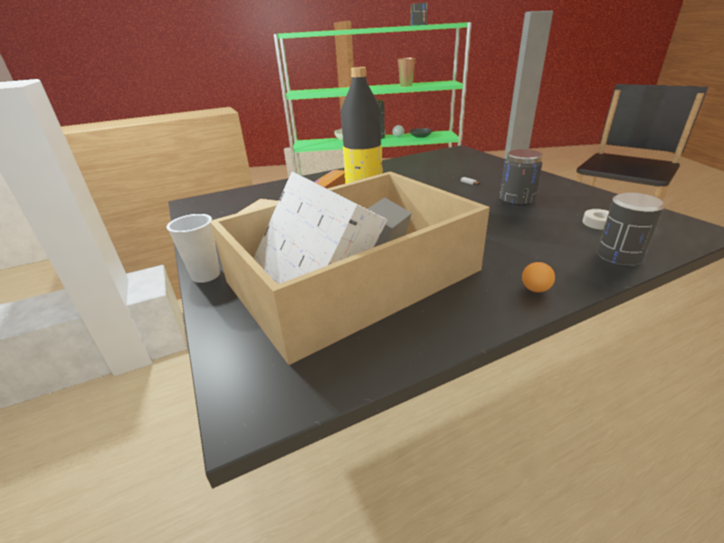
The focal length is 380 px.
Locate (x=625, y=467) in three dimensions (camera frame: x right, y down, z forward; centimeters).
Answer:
(81.0, 60.1, 117.3)

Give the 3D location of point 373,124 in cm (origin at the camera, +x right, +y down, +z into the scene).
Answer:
(2.4, -31.5, 81.7)

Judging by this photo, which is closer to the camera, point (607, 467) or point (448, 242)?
point (448, 242)

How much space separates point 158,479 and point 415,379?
3.789ft

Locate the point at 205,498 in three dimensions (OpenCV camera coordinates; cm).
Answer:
(-47.3, 68.7, 115.8)

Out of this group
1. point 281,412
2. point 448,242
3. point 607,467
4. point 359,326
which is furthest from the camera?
point 607,467

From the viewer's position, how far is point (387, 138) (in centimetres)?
191.1

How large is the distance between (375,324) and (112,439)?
1296 millimetres

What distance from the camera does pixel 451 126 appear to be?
6.471 ft

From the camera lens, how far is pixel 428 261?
23.20 inches

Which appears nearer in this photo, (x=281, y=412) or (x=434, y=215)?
(x=281, y=412)

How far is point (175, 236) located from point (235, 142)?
135.1cm

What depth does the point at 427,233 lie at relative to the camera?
1.843ft

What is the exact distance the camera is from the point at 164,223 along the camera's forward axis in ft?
6.108

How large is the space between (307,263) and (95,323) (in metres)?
1.333

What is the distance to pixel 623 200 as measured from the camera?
0.643 meters

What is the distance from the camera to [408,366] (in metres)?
0.496

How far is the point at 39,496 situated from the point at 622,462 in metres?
1.815

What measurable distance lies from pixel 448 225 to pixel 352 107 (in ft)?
1.249

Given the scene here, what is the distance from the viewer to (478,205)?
0.629 m

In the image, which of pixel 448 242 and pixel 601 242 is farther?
pixel 601 242

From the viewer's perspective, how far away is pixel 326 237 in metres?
0.541

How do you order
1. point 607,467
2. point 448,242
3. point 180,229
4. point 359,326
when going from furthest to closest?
point 607,467 > point 180,229 > point 448,242 > point 359,326
